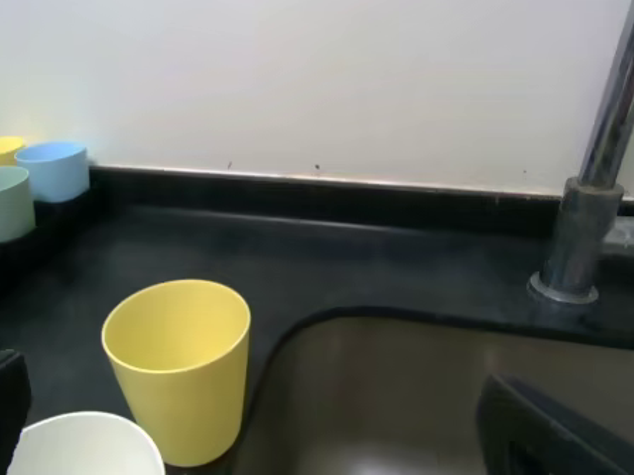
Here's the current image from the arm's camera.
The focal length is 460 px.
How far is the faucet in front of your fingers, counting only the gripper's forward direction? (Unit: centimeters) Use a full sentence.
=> The approach-axis offset between the TCP and the faucet is 24.8 cm.
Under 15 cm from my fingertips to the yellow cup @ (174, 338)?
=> no
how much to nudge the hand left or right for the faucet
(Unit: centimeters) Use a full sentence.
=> The left-right offset of the faucet with respect to the end effector is 24.8 cm right.
